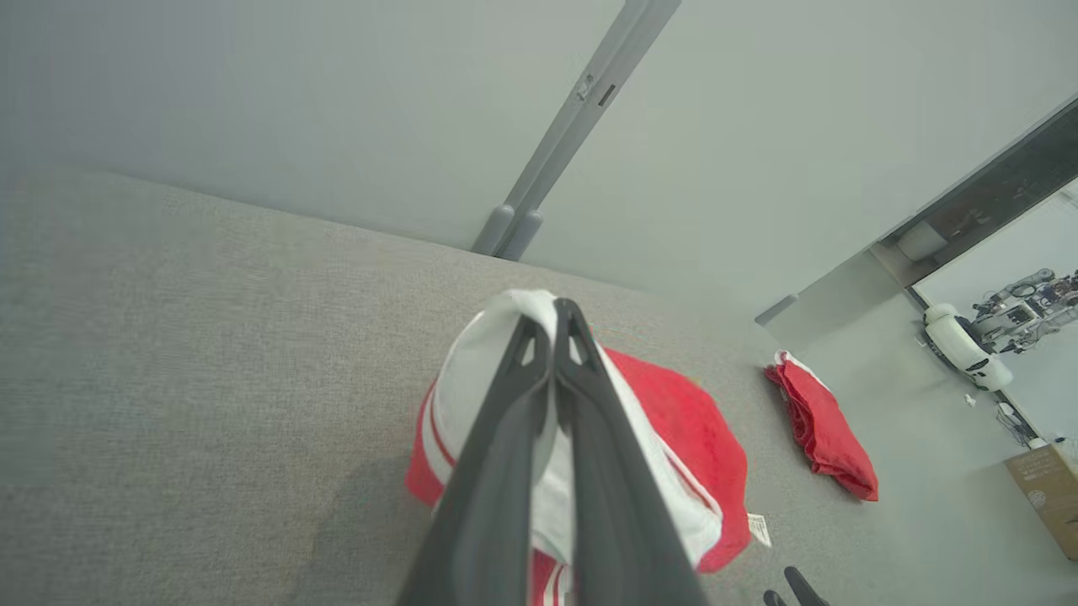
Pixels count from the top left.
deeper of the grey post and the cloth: The grey post.
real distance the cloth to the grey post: 55.4 cm.
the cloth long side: 20.1 cm.
